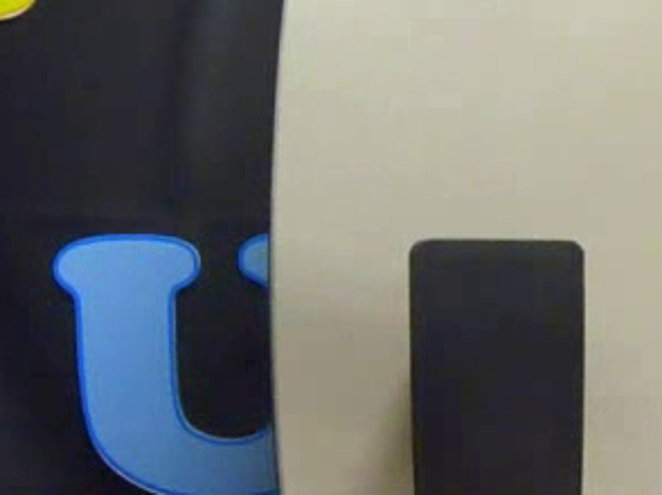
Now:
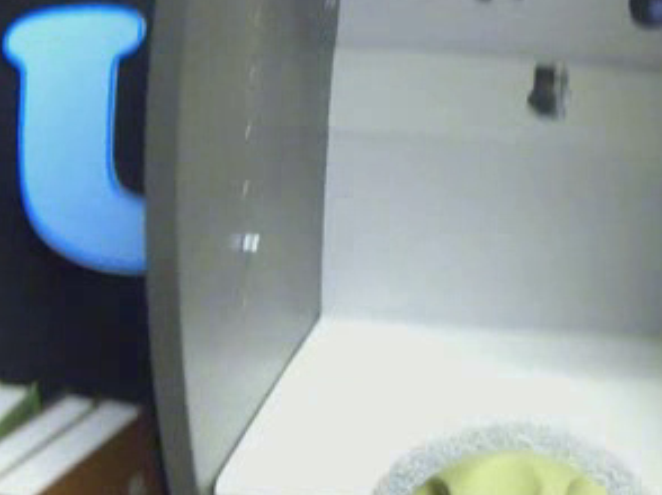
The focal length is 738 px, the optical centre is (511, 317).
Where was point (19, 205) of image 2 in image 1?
[88, 441]
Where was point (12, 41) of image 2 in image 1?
[62, 267]
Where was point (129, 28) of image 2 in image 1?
[185, 261]
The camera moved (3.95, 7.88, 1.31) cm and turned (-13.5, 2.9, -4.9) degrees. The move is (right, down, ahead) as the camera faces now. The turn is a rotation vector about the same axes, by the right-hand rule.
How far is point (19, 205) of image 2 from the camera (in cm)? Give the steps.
In image 1: (88, 441)
Lens distortion: too large to triangulate
Depth ≈ 63.1 cm
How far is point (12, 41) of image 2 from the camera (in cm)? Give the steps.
In image 1: (62, 267)
Lens distortion: too large to triangulate
Depth ≈ 57.6 cm
